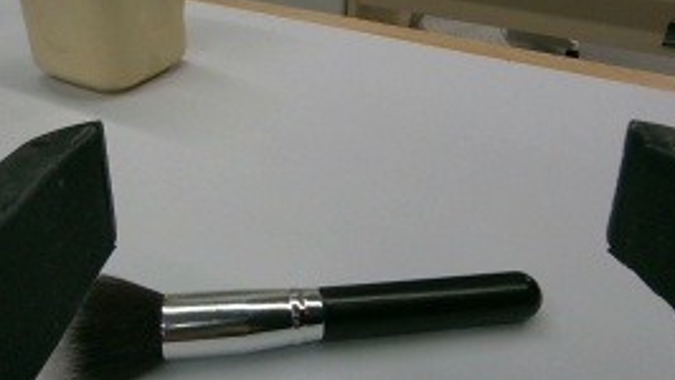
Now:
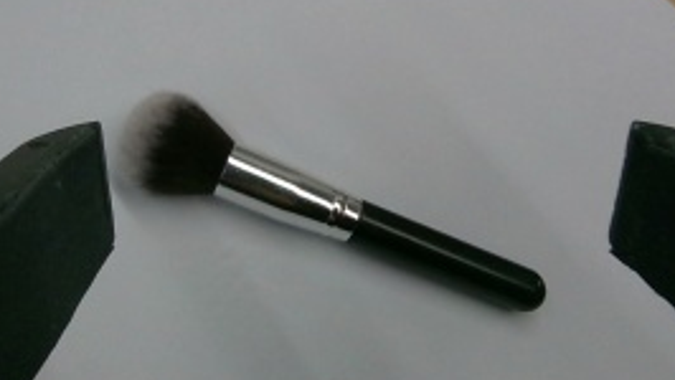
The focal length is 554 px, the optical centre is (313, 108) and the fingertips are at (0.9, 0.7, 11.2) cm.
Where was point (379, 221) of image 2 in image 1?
[345, 297]
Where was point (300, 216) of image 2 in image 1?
[263, 333]
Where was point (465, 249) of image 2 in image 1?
[444, 283]
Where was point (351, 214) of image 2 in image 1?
[313, 303]
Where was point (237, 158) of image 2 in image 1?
[172, 305]
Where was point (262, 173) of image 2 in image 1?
[205, 307]
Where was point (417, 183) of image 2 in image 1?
[367, 261]
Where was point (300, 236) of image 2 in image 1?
[274, 358]
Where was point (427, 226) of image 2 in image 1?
[397, 281]
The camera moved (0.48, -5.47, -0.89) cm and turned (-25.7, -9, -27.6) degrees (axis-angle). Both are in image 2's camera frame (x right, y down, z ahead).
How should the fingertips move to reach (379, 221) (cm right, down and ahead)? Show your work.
Same point in image 1: (345, 297)
Lens distortion: small
Corrected for the turn = (345, 297) rotated by (25.7, 9, 27.6) degrees = (398, 65)
Parallax in y = 65 - 221 = -156 px
Pixels from centre = 65 - 108 = -43 px
Depth = (focal length * move down - pixels from centre * move ahead) / parallax = (554 * (-5.47) - (-43) * (-0.89)) / (-156) = (-3030.38 - 38.27) / (-156) = -3068.65 / (-156) = 19.7 cm
Right of the camera = (x - centre x) * depth / focal length = (379 - 313) * 19.7 / 554 = 2.3 cm
Down from the camera = (y - centre y) * depth / focal length = (221 - 108) * 19.7 / 554 = 4.0 cm
Offset = (right, down, depth) - fingertips = (2.3, 4.0, 19.7) - (0.9, 0.7, 11.2) = (1.4, 3.3, 8.5) cm
Would closing now pinch that exact spot? no
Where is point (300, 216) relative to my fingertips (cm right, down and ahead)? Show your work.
Same point in image 1: (263, 333)
Lens distortion: small
Corrected for the turn = (263, 333) rotated by (25.7, 9, 27.6) degrees = (315, 56)
Parallax in y = 56 - 216 = -160 px
Pixels from centre = 56 - 108 = -52 px
Depth = (focal length * move down - pixels from centre * move ahead) / parallax = (554 * (-5.47) - (-52) * (-0.89)) / (-160) = (-3030.38 - 46.28) / (-160) = -3076.66 / (-160) = 19.2 cm
Right of the camera = (x - centre x) * depth / focal length = (300 - 313) * 19.2 / 554 = -0.5 cm
Down from the camera = (y - centre y) * depth / focal length = (216 - 108) * 19.2 / 554 = 3.7 cm
Offset = (right, down, depth) - fingertips = (-0.5, 3.7, 19.2) - (0.9, 0.7, 11.2) = (-1.4, 3.0, 8.0) cm
Would closing now pinch that exact spot? no
